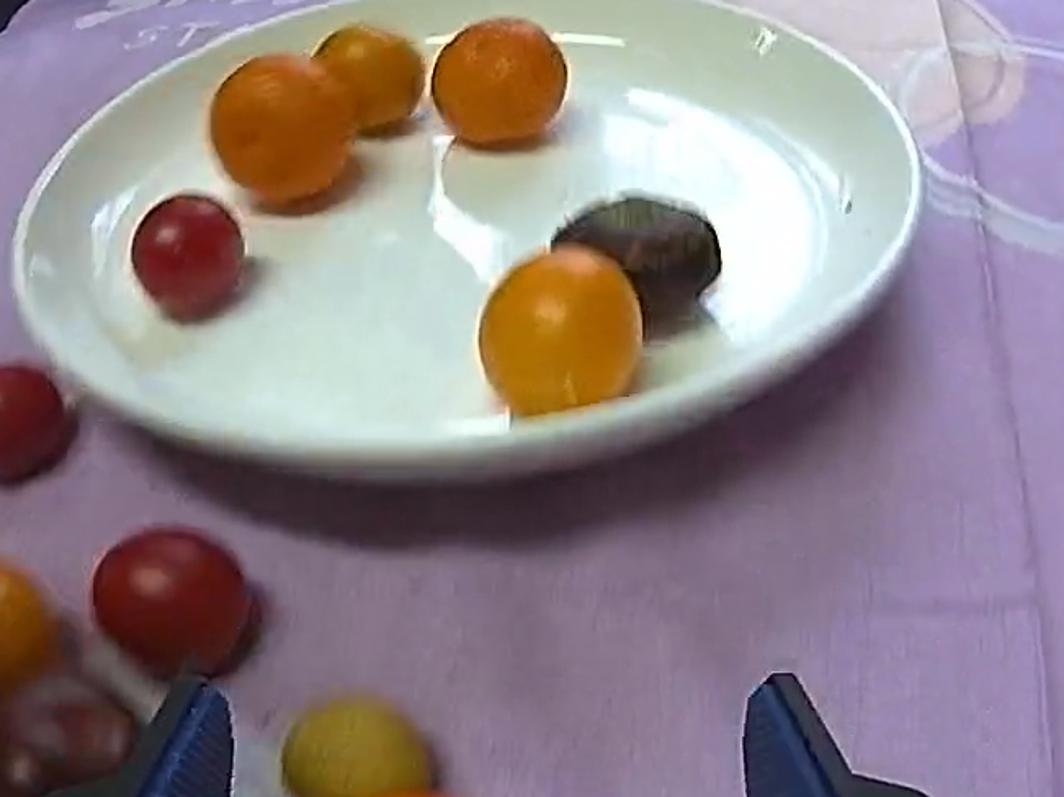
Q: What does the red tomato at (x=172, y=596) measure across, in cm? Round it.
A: roughly 3 cm
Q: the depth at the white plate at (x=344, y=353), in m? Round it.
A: roughly 0.25 m
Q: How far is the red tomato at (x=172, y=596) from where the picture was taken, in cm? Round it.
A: roughly 18 cm
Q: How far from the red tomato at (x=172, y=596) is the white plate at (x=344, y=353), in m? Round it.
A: roughly 0.09 m
